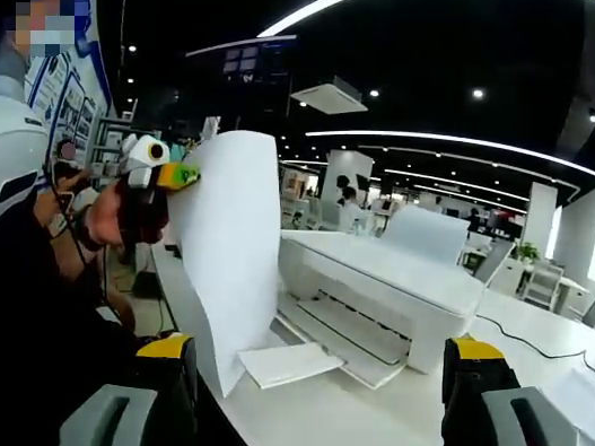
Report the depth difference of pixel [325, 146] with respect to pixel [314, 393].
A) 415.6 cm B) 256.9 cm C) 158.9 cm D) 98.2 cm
A
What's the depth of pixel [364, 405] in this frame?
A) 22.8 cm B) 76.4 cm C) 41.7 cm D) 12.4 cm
A
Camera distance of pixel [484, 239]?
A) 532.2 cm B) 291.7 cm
B
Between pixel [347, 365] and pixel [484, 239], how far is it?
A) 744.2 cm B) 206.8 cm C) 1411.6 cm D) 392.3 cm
D
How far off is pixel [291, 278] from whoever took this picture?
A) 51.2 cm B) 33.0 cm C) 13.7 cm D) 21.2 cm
A
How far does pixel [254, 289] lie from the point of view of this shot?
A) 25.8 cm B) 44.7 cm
A
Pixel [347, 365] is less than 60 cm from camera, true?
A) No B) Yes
B
